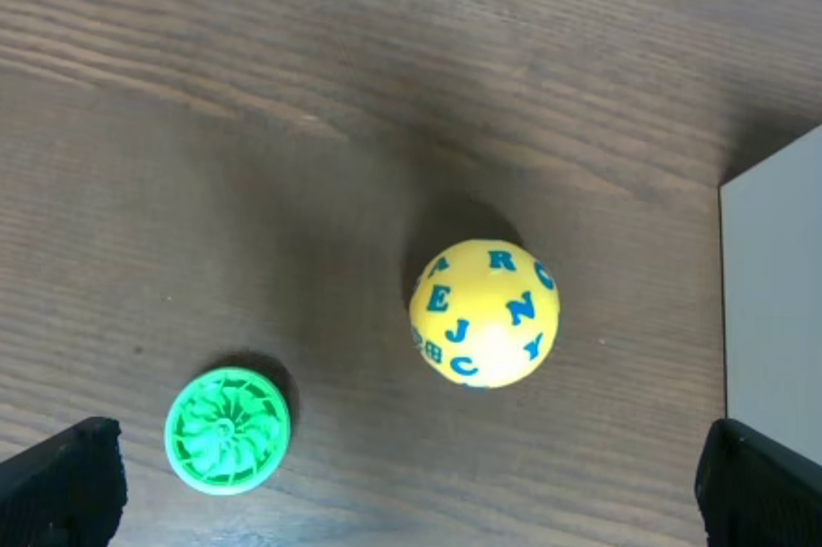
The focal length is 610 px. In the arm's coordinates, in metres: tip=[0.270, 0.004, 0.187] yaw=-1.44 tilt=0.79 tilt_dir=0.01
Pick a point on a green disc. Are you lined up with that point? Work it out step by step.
Green disc: at (225, 432)
Spot straight below the gripper: (346, 448)
Offset right in the picture ≈ -0.052 m
Offset up in the picture ≈ 0.006 m
Picture right, in the arm's axes = (cos(yaw), sin(yaw)) = (cos(-1.44), sin(-1.44)) = (0.130, -0.991)
Picture up, in the arm's axes = (-sin(yaw), cos(yaw)) = (0.991, 0.130)
Move = offset right × picture right + offset up × picture up = -0.052 × (0.130, -0.991) + 0.006 × (0.991, 0.130) = (-0.001, 0.052) m
Goal = tip + move = (0.270, 0.004) + (-0.001, 0.052) = (0.269, 0.056) m
Length of the move = √((-0.001)² + 0.052²) = 0.052 m
Lined up (within 0.02 m)? 0.052 ≥ 0.02, so no
